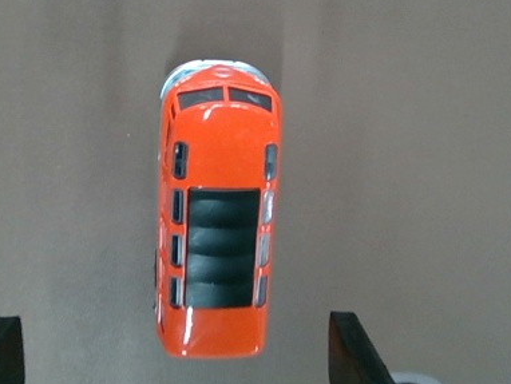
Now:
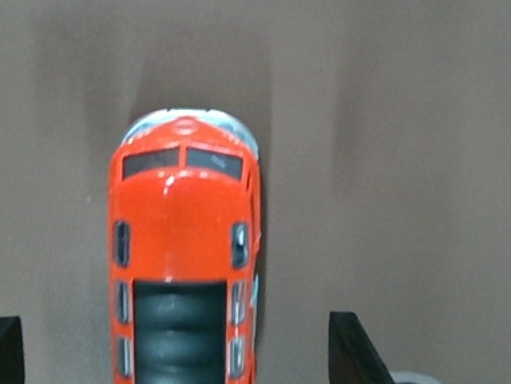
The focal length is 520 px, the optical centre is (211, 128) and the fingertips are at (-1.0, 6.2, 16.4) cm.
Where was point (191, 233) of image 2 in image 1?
[235, 151]
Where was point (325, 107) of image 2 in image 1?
[326, 62]
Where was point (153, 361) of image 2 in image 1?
[199, 253]
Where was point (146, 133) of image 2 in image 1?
[189, 76]
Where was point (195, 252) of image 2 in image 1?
[238, 166]
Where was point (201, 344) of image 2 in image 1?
[238, 238]
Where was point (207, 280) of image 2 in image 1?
[246, 188]
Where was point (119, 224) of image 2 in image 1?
[178, 145]
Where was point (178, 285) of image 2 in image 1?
[223, 191]
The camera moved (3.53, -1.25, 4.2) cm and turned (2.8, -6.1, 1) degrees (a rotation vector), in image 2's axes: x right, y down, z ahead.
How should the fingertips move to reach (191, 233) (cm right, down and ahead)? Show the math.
Same point in image 1: (235, 151)
Lens distortion: small
Corrected for the turn = (235, 151) rotated by (-2.8, 6.1, -1) degrees = (292, 176)
Shift in x = 292 - 191 = 101 px
Pixels from centre = 292 - 211 = 81 px
Depth = (focal length · move right - pixels from centre · move ahead) / shift = (520 · 3.53 - 81 · 4.2) / 101 = (1835.6 - 340.2) / 101 = 1495.4 / 101 = 14.8 cm
Right of the camera = (x - centre x) · depth / focal length = (191 - 211) · 14.8 / 520 = -0.6 cm
Down from the camera = (y - centre y) · depth / focal length = (233 - 128) · 14.8 / 520 = 3.0 cm
Offset = (right, down, depth) - fingertips = (-0.6, 3.0, 14.8) - (-1.0, 6.2, 16.4) = (0.4, -3.2, -1.6) cm
Would closing now pinch that exact spot? no
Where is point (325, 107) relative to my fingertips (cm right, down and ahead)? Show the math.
Same point in image 1: (326, 62)
Lens distortion: small
Corrected for the turn = (326, 62) rotated by (-2.8, 6.1, -1) degrees = (384, 84)
Shift in x = 384 - 325 = 59 px
Pixels from centre = 384 - 211 = 173 px
Depth = (focal length · move right - pixels from centre · move ahead) / shift = (520 · 3.53 - 173 · 4.2) / 59 = (1835.6 - 726.6) / 59 = 1109 / 59 = 18.8 cm
Right of the camera = (x - centre x) · depth / focal length = (325 - 211) · 18.8 / 520 = 4.1 cm
Down from the camera = (y - centre y) · depth / focal length = (107 - 128) · 18.8 / 520 = -0.8 cm
Offset = (right, down, depth) - fingertips = (4.1, -0.8, 18.8) - (-1.0, 6.2, 16.4) = (5.1, -7.0, 2.4) cm
Would closing now pinch that exact spot? no
